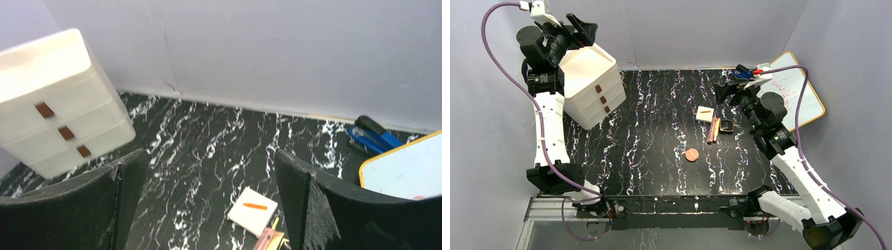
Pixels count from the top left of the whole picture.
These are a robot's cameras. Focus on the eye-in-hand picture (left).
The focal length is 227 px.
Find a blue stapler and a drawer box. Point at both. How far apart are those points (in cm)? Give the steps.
Blue stapler: at (371, 134), depth ~ 53.3 cm
Drawer box: at (57, 99), depth ~ 50.2 cm
Difference across the image ~ 72.9 cm
Depth difference = 53.3 - 50.2 = 3.1 cm
Straight-line distance = sqrt(difference across the image**2 + depth difference**2) = sqrt(72.9**2 + 3.1**2) = 73.0 cm
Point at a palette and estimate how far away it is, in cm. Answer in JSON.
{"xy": [254, 210], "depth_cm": 47.2}
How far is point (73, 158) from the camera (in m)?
0.614
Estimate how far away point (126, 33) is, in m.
0.700
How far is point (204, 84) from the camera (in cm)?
73.2
